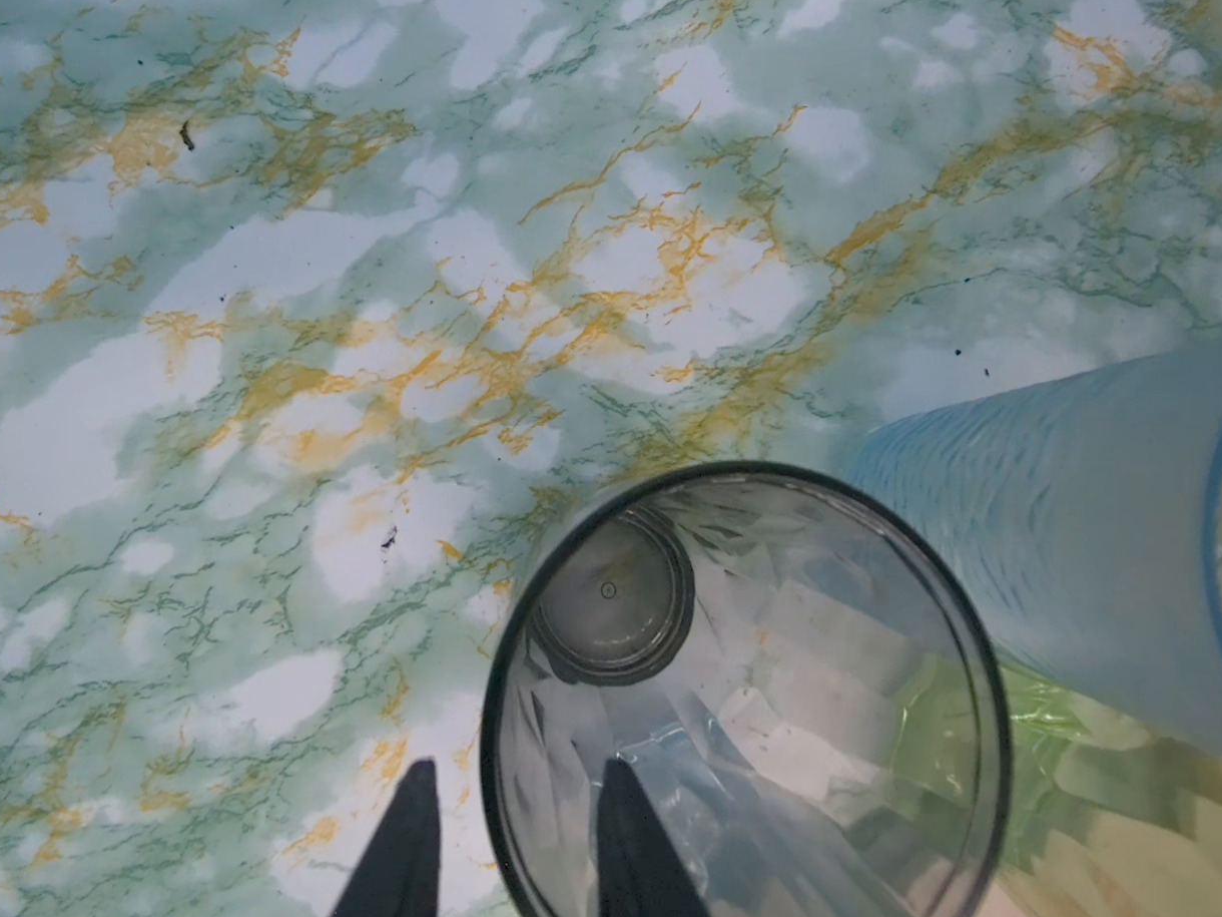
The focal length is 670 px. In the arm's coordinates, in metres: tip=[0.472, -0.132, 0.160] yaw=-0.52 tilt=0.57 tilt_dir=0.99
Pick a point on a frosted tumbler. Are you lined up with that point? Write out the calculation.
Frosted tumbler: at (1177, 513)
Spot straight below the gripper: (506, 770)
Gap right in the picture ≈ 0.111 m
Gap up in the picture ≈ 0.035 m
Picture right, in the arm's axes = (cos(yaw), sin(yaw)) = (cos(-0.52), sin(-0.52)) = (0.868, -0.497)
Picture up, in the arm's axes = (-sin(yaw), cos(yaw)) = (0.497, 0.868)
Move = gap right · picture right + gap up · picture up = 0.111 · (0.868, -0.497) + 0.035 · (0.497, 0.868) = (0.114, -0.025) m
Goal = tip + move = (0.472, -0.132) + (0.114, -0.025) = (0.586, -0.157) m
Distance to move = √(0.114² + (-0.025)²) = 0.117 m
Lined up (within 0.02 m)? 0.117 ≥ 0.02, so no
